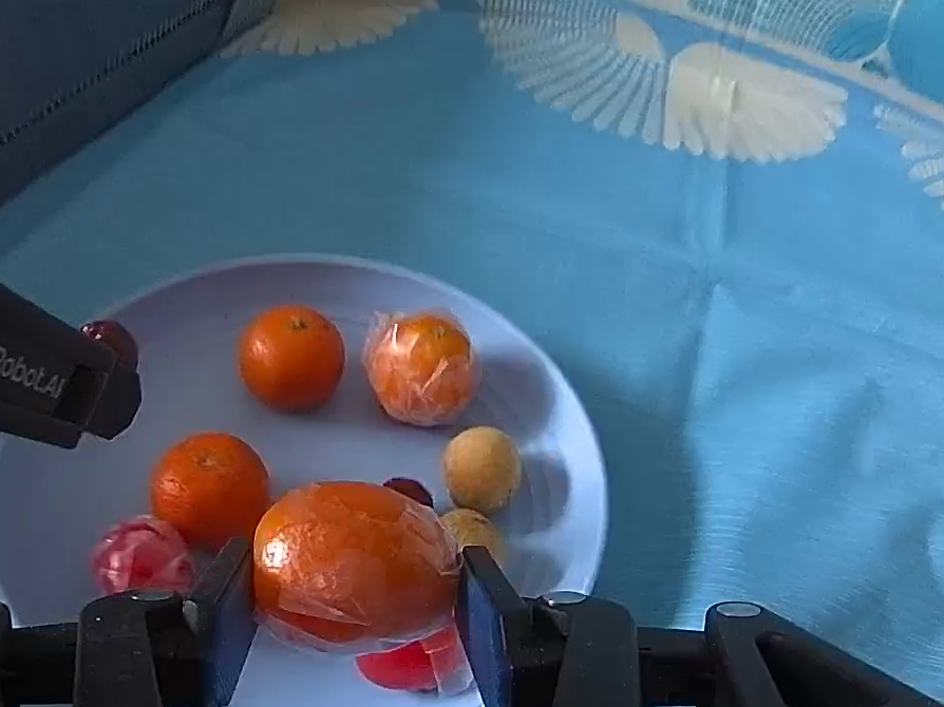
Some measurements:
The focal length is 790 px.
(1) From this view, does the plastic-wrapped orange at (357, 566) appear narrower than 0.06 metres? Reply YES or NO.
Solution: YES
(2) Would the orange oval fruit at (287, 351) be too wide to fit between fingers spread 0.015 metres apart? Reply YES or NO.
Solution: YES
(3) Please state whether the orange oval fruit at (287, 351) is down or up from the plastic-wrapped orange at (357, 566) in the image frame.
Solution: up
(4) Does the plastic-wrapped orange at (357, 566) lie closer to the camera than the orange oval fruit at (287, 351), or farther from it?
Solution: closer
